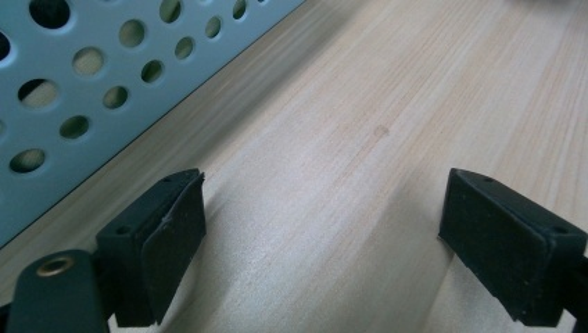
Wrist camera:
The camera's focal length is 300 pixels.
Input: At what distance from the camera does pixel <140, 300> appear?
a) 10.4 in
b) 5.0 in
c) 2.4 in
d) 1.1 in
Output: c
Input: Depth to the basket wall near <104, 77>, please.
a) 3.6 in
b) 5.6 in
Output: a
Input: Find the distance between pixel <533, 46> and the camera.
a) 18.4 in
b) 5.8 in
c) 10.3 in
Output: b
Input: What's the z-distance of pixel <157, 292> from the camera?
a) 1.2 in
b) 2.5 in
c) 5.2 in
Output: b
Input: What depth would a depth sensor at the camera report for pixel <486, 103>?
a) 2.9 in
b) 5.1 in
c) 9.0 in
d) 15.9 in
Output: b
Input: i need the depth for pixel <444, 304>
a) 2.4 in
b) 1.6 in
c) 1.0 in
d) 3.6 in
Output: d
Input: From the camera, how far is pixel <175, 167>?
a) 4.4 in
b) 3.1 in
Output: a
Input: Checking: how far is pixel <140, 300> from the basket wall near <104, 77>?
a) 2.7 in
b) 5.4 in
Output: a
